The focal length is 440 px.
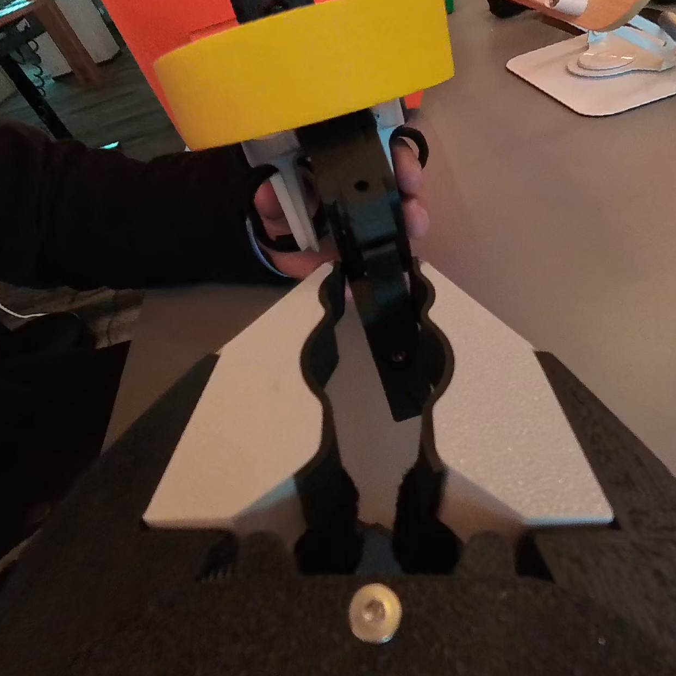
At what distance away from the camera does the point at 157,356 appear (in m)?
0.360

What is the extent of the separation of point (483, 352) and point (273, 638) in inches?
2.51

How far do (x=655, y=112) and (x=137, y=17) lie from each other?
1.668 ft

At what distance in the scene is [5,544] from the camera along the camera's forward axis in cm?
31.3

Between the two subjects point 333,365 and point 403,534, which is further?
point 403,534

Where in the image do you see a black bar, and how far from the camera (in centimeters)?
[378,298], 12.9 centimeters

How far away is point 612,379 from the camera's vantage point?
22.9 centimetres

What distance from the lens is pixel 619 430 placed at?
0.073 metres

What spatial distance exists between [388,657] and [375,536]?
0.594ft

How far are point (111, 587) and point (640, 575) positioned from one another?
0.068 metres

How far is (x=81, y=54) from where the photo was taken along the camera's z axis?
4467 mm

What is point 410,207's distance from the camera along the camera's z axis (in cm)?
19.3

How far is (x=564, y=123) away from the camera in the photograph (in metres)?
0.415

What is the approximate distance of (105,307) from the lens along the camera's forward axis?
1805 millimetres

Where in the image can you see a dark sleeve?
(60,196)

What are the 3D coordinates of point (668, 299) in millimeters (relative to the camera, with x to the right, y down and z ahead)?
(206, -24, 249)

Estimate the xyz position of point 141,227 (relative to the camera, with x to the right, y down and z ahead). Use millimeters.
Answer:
(-166, -97, 393)
